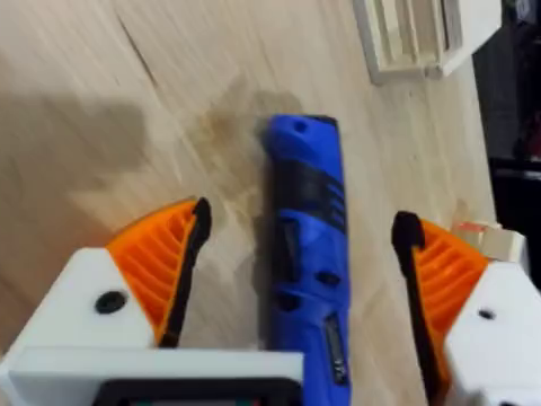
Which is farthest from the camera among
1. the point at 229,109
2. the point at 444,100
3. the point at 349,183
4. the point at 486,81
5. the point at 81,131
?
the point at 486,81

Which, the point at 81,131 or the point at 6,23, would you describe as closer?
the point at 6,23

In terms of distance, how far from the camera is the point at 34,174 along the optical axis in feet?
0.518

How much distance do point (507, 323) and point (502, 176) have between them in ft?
8.516

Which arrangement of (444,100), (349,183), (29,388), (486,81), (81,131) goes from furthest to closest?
(486,81) > (444,100) > (349,183) > (81,131) > (29,388)

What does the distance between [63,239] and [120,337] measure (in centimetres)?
5.7

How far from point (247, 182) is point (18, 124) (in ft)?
0.356

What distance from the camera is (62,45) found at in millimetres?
158

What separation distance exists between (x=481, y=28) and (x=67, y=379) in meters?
0.316

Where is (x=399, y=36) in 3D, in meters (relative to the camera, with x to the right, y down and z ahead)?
(0.090, -0.117, 0.282)

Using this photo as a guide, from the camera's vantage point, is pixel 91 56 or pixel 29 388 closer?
pixel 29 388

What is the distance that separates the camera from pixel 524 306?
0.140 metres

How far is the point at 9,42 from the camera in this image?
147mm

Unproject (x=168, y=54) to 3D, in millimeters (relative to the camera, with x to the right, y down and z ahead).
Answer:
(-45, -66, 186)

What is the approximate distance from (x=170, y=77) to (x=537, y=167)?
2.546 meters

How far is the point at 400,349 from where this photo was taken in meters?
0.373

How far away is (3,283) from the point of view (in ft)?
0.515

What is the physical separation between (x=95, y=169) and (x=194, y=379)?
0.100 m

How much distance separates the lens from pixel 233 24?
20.6 centimetres

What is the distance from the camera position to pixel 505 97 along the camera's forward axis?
2.766 m

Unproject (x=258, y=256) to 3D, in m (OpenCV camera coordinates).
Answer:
(-0.007, 0.031, 0.240)

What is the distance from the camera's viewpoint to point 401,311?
1.201 ft

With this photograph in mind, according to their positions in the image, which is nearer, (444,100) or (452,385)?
(452,385)
